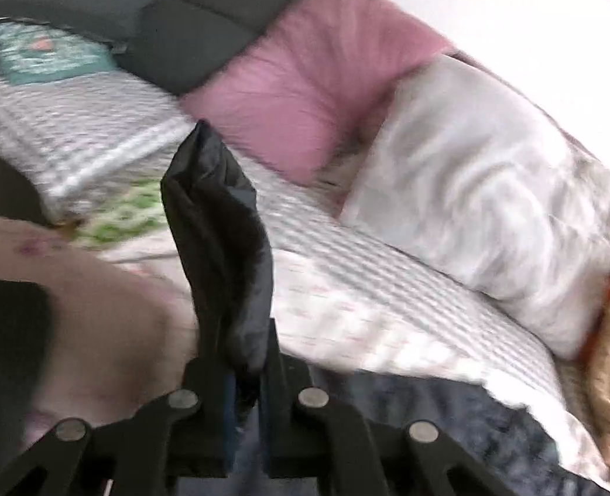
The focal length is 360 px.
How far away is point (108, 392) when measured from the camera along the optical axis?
245 millimetres

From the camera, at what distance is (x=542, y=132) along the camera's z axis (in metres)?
0.76

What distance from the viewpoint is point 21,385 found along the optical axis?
0.616 ft

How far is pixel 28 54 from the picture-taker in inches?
22.97

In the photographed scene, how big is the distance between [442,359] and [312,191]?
1.433 feet

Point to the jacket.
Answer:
(465,413)

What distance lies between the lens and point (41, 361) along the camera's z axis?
8.44 inches

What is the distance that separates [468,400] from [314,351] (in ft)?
0.80

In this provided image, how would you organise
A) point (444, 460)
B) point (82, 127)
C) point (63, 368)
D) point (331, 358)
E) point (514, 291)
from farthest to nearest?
1. point (514, 291)
2. point (82, 127)
3. point (331, 358)
4. point (63, 368)
5. point (444, 460)

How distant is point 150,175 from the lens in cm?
54.2

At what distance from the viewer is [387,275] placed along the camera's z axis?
2.035 ft

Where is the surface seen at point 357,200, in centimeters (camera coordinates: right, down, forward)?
(10.4, -9.2, 69.7)

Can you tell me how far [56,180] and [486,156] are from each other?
84.3cm

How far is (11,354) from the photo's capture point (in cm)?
19.1

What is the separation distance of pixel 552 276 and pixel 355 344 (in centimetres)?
57.2

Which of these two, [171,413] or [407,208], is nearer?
[171,413]

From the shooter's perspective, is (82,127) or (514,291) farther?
(514,291)

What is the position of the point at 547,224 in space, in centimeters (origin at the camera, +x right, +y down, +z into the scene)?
(58.1, -4.9, 70.9)
